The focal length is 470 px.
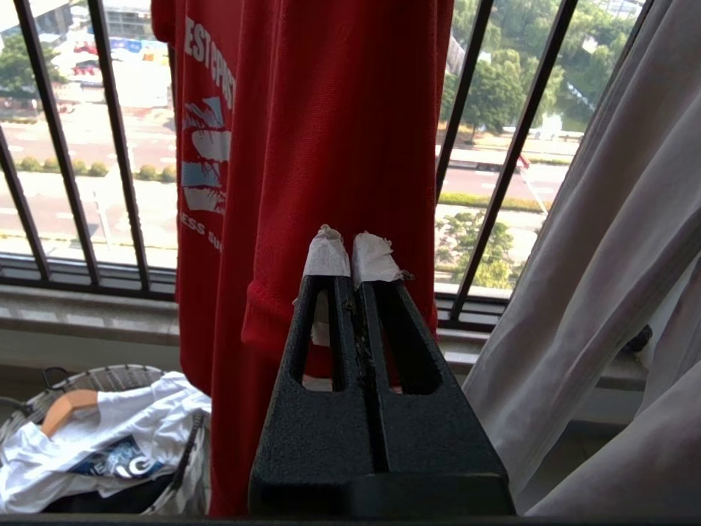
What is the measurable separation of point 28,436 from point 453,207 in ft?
3.163

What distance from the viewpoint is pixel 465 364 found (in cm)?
115.1

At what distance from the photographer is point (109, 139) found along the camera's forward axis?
954 millimetres

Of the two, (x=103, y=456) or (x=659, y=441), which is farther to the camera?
(x=103, y=456)

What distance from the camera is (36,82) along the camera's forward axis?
0.866 meters

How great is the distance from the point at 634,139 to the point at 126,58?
82.2 cm

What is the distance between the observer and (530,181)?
1006mm

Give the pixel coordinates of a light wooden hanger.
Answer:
(69,409)

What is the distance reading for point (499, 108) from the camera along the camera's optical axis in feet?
2.959

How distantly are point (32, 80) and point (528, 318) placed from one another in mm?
984

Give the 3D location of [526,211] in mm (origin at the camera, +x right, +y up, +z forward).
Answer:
(377, 110, 1058)

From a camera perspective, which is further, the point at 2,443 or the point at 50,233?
the point at 50,233

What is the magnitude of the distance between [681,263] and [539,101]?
553mm

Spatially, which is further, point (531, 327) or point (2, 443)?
point (2, 443)

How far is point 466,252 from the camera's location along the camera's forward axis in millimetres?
1135

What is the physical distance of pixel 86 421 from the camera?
0.879 metres

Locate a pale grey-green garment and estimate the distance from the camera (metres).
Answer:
[641,256], 0.456 metres

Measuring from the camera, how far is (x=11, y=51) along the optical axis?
84.0 centimetres

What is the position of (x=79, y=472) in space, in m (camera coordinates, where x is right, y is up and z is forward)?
(-0.471, -0.366, 0.785)
